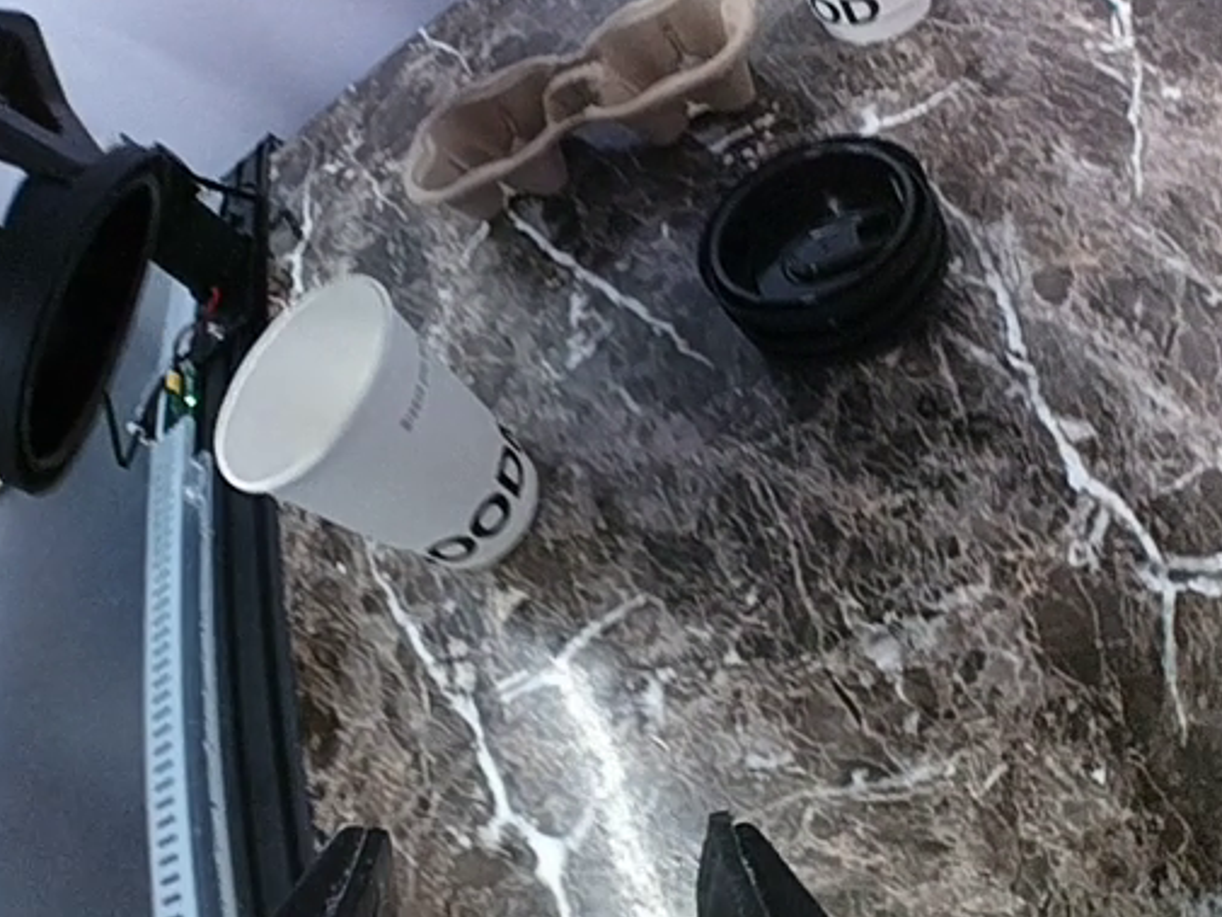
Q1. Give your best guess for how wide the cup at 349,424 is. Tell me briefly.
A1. Measured across, the cup at 349,424 comes to 0.071 m.

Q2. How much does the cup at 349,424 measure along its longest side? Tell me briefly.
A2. At full length, the cup at 349,424 measures close to 0.122 m.

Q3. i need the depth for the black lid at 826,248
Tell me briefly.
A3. The range from the camera to the black lid at 826,248 is 0.285 m.

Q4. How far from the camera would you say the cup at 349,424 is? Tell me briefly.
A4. In this image, the depth of the cup at 349,424 is roughly 0.255 m.

